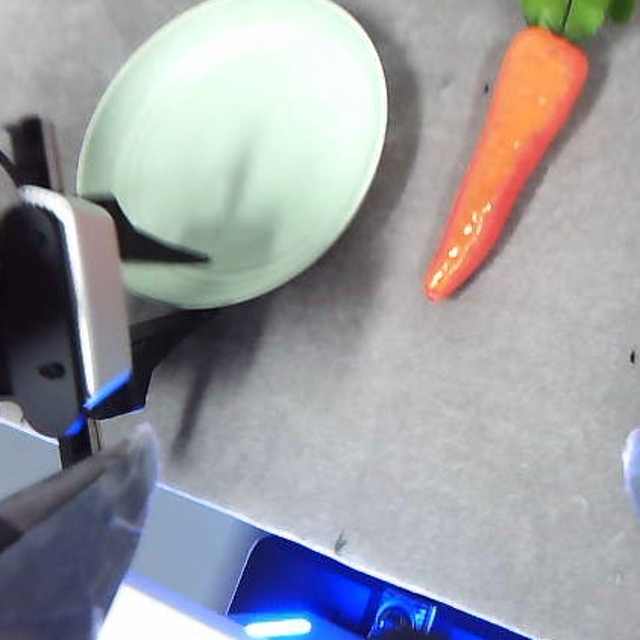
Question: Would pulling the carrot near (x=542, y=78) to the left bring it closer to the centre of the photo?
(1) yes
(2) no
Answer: 1

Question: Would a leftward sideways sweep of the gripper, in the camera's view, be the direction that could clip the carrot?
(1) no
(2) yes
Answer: 1

